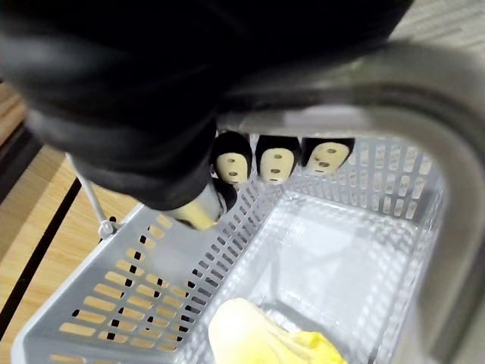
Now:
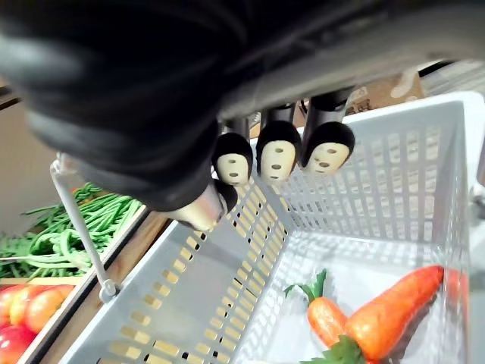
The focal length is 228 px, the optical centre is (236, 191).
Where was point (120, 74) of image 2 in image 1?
on the gripper
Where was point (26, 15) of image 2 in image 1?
on the gripper
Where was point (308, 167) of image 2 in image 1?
on the gripper
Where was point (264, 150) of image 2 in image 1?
on the gripper
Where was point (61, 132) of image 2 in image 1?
on the gripper
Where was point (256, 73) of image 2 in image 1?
on the gripper
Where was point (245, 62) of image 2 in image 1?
on the gripper
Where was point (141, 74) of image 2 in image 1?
on the gripper
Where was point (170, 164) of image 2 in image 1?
on the gripper
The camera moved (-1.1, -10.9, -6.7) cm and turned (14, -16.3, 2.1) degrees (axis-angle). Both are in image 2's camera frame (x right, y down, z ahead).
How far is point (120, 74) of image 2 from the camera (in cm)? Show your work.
Match in image 1: it moves with the camera, so can't triangulate
Depth ~ 4.5 cm
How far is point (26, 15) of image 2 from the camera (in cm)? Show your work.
Match in image 1: it moves with the camera, so can't triangulate
Depth ~ 3.7 cm
